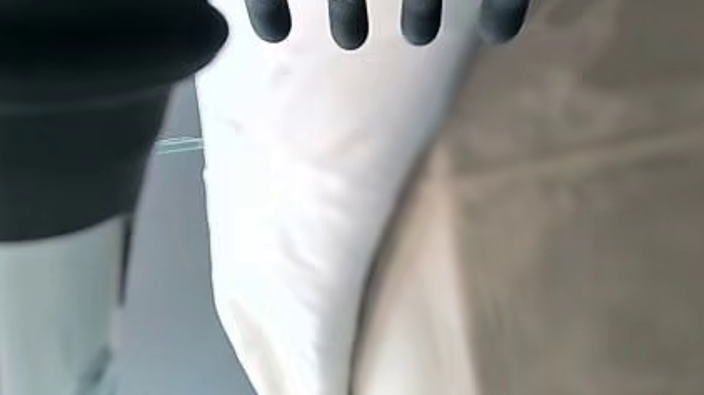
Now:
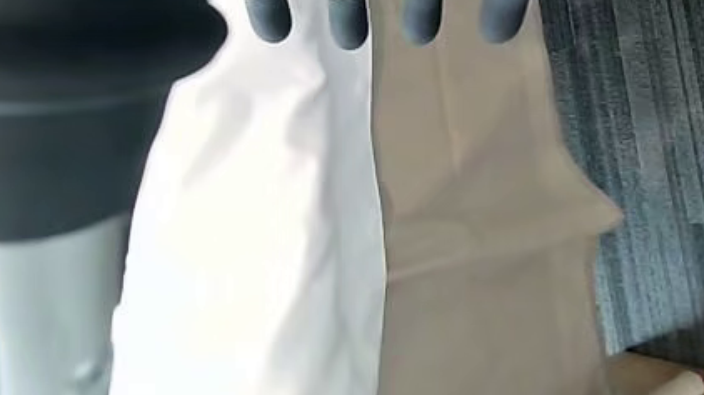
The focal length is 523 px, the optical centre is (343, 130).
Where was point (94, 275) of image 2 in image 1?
on the gripper
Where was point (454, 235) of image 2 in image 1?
out of view
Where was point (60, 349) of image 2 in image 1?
on the gripper
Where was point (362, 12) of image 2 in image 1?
on the gripper
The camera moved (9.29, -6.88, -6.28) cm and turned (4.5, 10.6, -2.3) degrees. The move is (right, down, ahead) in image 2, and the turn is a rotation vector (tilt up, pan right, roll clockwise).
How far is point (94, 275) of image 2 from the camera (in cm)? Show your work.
Match in image 1: it moves with the camera, so can't triangulate
Depth ≈ 7.5 cm
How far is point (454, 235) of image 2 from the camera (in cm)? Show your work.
Match in image 1: out of view, so can't triangulate
Depth ≈ 41.2 cm
